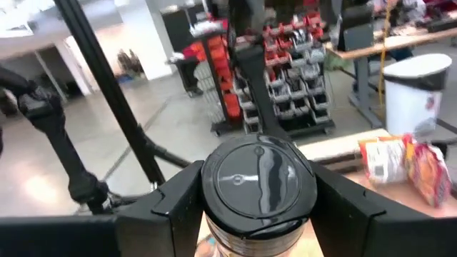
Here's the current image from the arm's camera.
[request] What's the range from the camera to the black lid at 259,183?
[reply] 8 centimetres.
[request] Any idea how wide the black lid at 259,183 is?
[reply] 4 centimetres.
